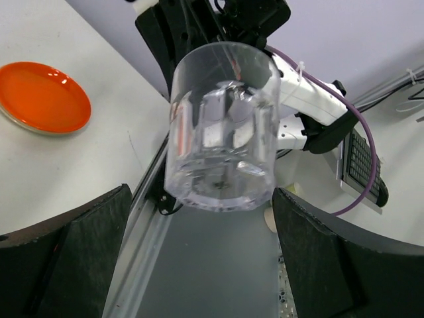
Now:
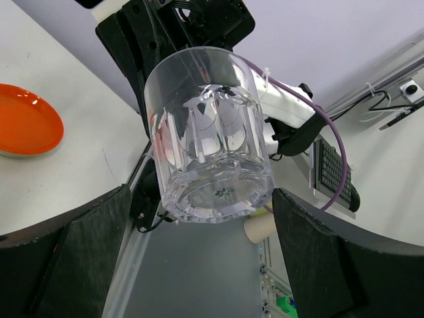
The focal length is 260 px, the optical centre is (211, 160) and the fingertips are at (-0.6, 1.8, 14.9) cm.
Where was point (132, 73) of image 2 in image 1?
[165, 62]
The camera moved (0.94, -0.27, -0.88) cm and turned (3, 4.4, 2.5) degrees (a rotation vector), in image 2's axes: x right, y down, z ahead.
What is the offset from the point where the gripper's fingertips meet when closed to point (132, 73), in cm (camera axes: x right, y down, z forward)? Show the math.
Same point in image 1: (165, 62)
Lens distortion: small
With the camera's turn undone = (165, 62) rotated by (-3, -4.4, -2.5) degrees = (141, 78)
Shift in x = 141 - 132 = 9 px, too small to triangulate
Estimated depth ≈ 21.8 cm
Right of the camera = (x - centre x) · depth / focal length = (132 - 211) · 21.8 / 260 = -6.6 cm
Down from the camera = (y - centre y) · depth / focal length = (73 - 160) · 21.8 / 260 = -7.3 cm
Offset = (right, down, depth) - fingertips = (-6.6, -7.3, 21.8) - (-0.6, 1.8, 14.9) = (-6.0, -9.1, 6.9) cm
Between the fingers? no
